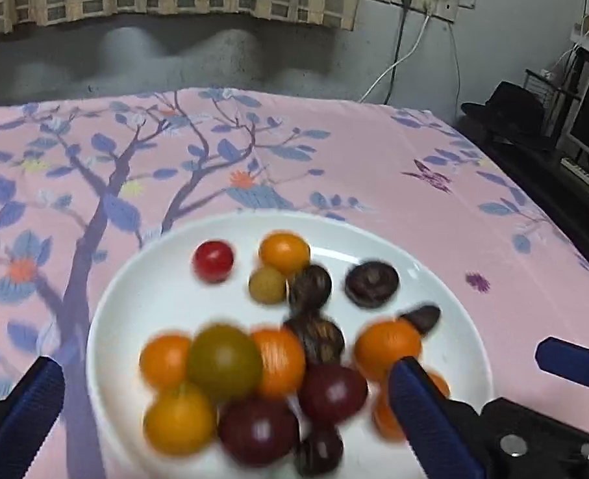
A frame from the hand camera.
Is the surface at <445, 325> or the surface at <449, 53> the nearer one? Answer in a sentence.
Depth-wise, of the surface at <445, 325> and the surface at <449, 53>, the nearer is the surface at <445, 325>.

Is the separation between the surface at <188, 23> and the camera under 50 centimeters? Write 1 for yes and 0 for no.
0

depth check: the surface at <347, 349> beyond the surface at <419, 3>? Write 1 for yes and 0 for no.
0

